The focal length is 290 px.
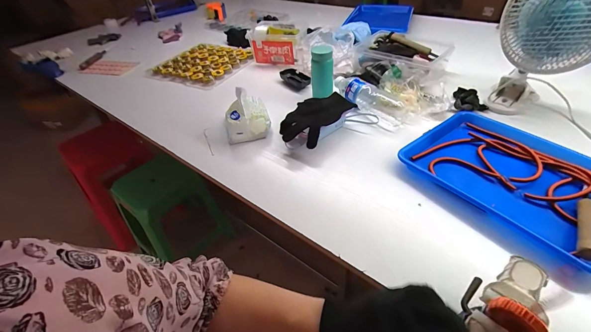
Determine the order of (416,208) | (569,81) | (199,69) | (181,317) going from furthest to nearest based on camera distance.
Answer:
1. (199,69)
2. (569,81)
3. (416,208)
4. (181,317)

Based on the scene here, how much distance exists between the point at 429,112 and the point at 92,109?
6.903 ft

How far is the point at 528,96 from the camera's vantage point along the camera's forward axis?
27.96 inches

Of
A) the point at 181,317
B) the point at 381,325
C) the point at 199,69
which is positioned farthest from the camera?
the point at 199,69

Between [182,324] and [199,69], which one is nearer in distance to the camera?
[182,324]

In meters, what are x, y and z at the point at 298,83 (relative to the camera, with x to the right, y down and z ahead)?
(0.008, -0.251, 0.872)

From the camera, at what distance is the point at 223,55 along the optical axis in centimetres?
106.4

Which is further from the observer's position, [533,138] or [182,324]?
[533,138]

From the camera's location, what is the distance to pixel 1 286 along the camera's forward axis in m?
0.15

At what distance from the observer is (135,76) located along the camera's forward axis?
0.99 m

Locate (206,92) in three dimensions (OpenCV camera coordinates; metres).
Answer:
(-0.282, -0.233, 0.909)

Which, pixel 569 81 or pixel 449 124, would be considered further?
pixel 569 81

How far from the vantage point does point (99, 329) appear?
0.17 metres

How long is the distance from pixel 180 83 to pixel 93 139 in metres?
0.64

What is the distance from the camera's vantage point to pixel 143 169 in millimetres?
1109

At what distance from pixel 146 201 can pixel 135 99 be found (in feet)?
1.27

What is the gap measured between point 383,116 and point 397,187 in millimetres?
230

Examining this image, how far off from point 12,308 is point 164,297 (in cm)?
11.8

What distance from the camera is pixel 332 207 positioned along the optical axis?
0.53 m

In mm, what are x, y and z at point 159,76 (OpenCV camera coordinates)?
(-459, -301, 973)

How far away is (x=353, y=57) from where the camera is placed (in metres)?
0.89

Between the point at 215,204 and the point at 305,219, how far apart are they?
0.70m

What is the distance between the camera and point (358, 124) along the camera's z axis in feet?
2.23
